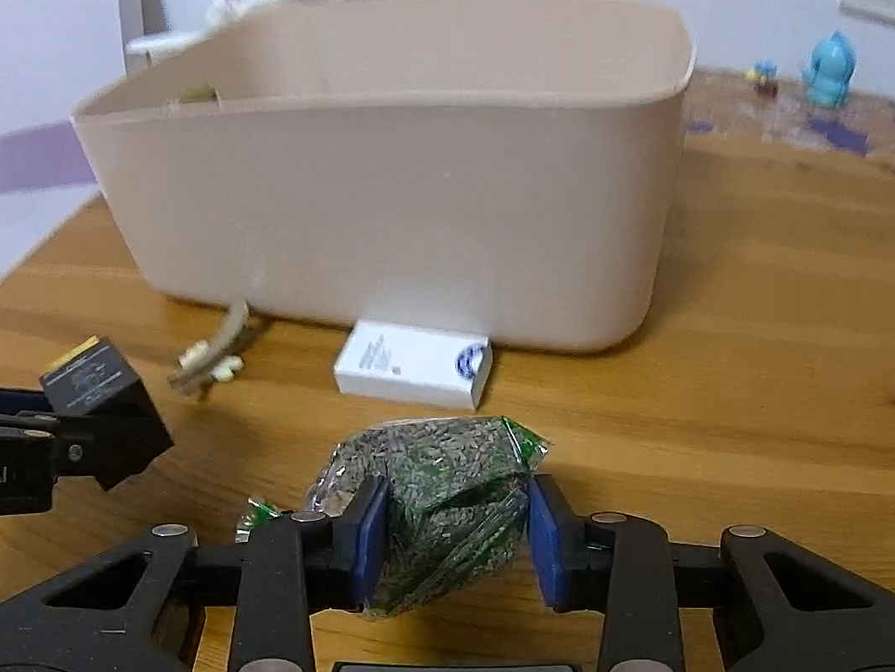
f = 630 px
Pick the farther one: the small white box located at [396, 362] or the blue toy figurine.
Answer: I'd go with the blue toy figurine.
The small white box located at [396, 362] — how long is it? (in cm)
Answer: Probably 6 cm.
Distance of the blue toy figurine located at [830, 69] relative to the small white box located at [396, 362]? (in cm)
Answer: 51 cm
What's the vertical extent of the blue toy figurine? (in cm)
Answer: Its top is 6 cm up.
